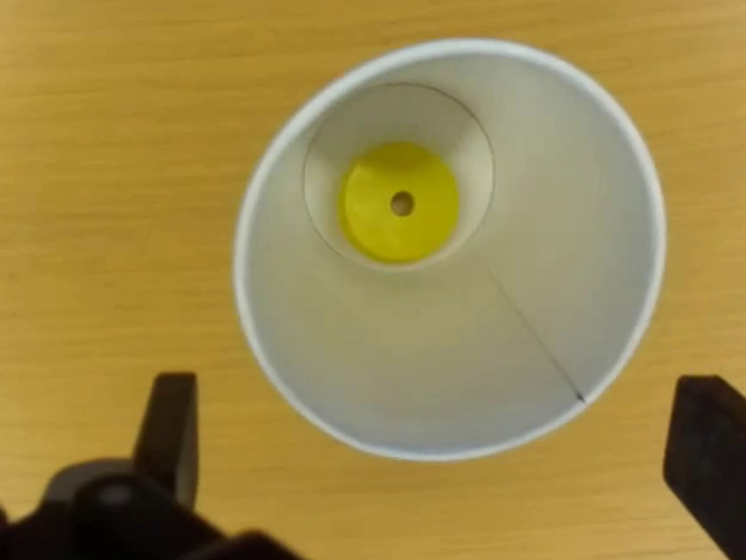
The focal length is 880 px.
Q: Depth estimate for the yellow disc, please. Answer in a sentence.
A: It's about 28.2 centimeters away.
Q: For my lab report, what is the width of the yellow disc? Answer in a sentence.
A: It's about 3.9 centimeters across.
